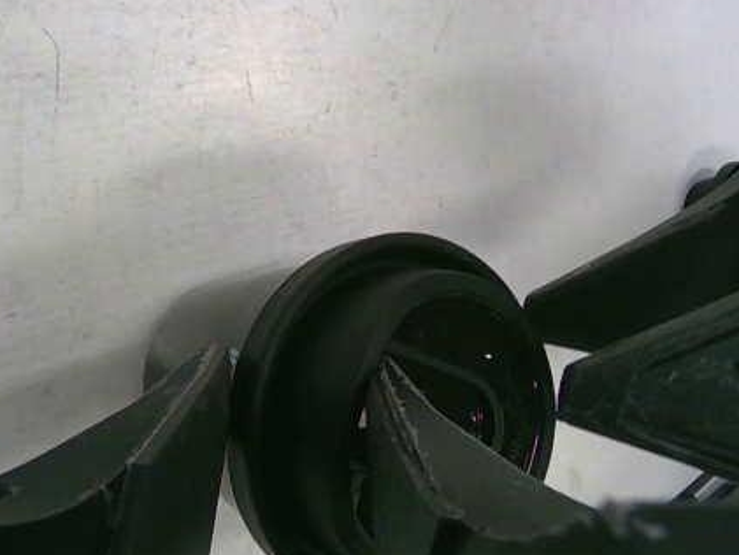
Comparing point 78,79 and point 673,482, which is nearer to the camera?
point 78,79

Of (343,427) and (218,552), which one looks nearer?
(343,427)

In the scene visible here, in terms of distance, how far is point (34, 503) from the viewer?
0.067 meters

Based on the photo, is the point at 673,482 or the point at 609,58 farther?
the point at 673,482

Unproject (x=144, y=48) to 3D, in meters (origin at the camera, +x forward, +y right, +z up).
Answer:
(0.216, -0.072, 0.073)

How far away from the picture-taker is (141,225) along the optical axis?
21.4cm

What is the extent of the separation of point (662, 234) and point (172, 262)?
0.149 meters

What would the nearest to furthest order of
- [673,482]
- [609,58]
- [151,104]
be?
1. [151,104]
2. [609,58]
3. [673,482]

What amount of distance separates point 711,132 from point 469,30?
0.774ft

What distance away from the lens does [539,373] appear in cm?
17.1

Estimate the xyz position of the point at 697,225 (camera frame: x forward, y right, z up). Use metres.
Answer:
(0.201, 0.092, 0.014)

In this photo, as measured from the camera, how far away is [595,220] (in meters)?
0.383

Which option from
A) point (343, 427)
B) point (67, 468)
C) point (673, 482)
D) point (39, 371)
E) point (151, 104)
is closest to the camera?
point (67, 468)

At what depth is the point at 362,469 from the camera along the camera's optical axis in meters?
0.132

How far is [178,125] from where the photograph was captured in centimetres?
22.3

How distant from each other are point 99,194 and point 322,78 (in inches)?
3.91

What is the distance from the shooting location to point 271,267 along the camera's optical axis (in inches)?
9.71

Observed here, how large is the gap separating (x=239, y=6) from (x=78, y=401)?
0.143 meters

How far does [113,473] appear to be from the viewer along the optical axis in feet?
0.260

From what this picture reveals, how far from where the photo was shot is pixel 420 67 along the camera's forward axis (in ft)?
0.976

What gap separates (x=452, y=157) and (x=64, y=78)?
0.551ft

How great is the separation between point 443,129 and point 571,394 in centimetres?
18.4

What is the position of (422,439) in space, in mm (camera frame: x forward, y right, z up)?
(96, 7, -22)
